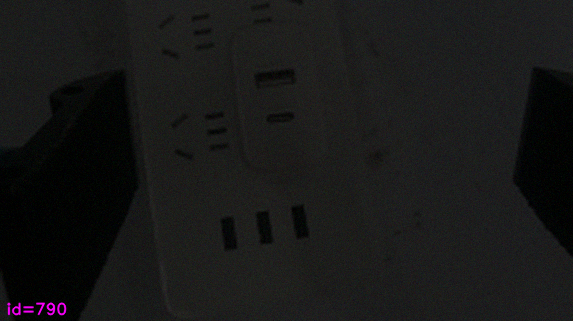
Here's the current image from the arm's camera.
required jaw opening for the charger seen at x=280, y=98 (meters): 0.035
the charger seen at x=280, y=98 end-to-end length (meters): 0.059
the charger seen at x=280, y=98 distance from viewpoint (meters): 0.218
